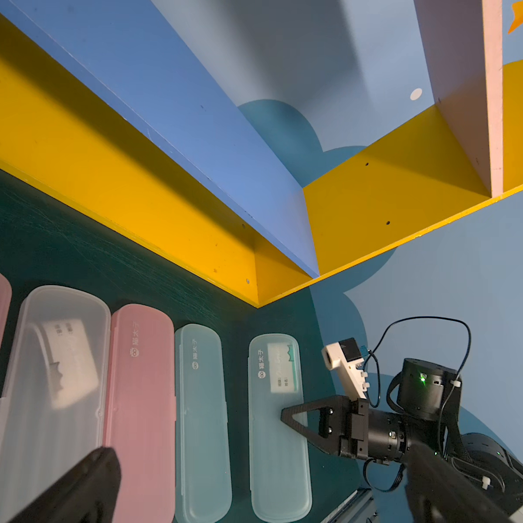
Input: Estimate how much forward motion is left before the fingertips come level with the pink case near (x=139, y=431). [cm]
Output: 13.9
Input: Which way should I jog the tool to line it up with the pink case near (x=139, y=431), left or right?
Output: left
